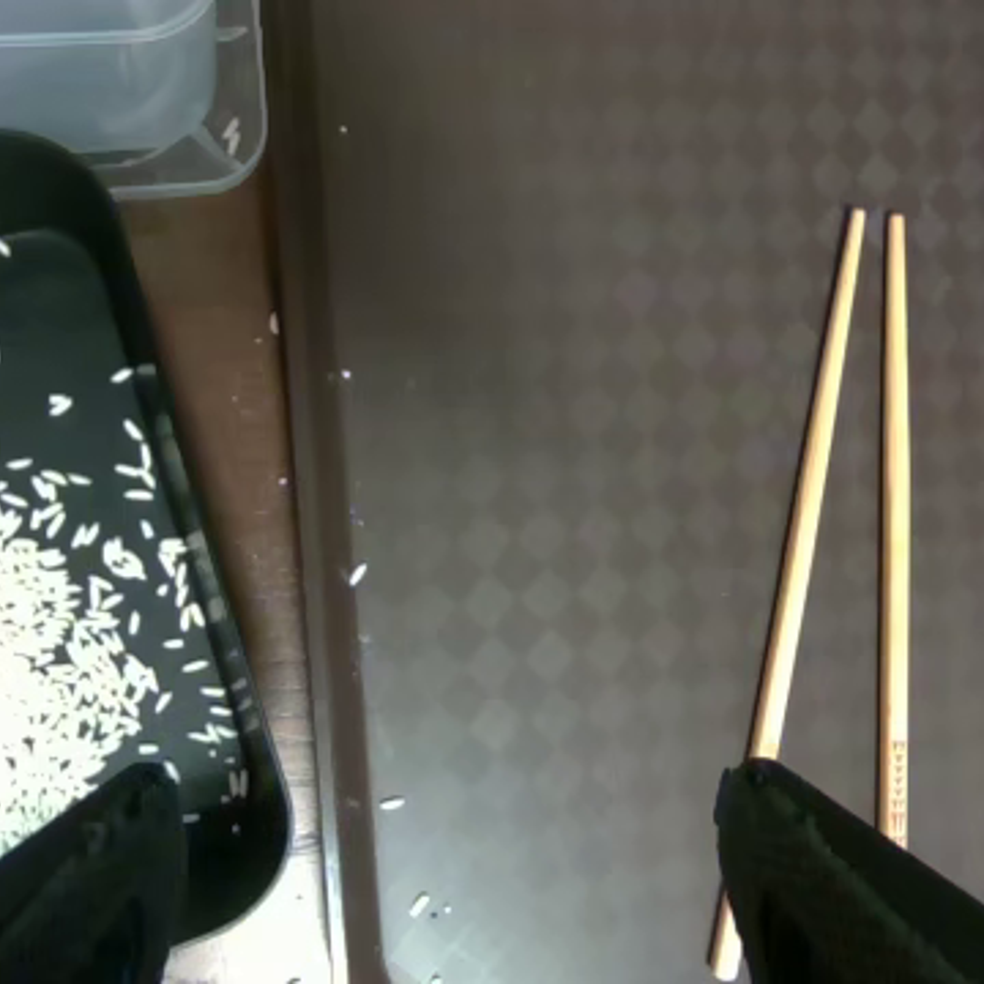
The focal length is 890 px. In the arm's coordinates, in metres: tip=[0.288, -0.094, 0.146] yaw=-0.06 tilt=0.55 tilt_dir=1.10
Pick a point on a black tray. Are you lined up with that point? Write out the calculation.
Black tray: pixel (575, 168)
Spot straight below the gripper: (306, 640)
Error right in the image ≈ 0.076 m
Error up in the image ≈ 0.139 m
Image right, in the arm's axes = (cos(yaw), sin(yaw)) = (cos(-0.06), sin(-0.06)) = (0.998, -0.060)
Image up, in the arm's axes = (-sin(yaw), cos(yaw)) = (0.060, 0.998)
Move = error right × image right + error up × image up = 0.076 × (0.998, -0.060) + 0.139 × (0.060, 0.998) = (0.084, 0.134) m
Target = tip + move = (0.288, -0.094) + (0.084, 0.134) = (0.372, 0.040) m
Length of the move = √(0.084² + 0.134²) = 0.158 m
Lined up (within 0.02 m)? 0.158 ≥ 0.02, so no
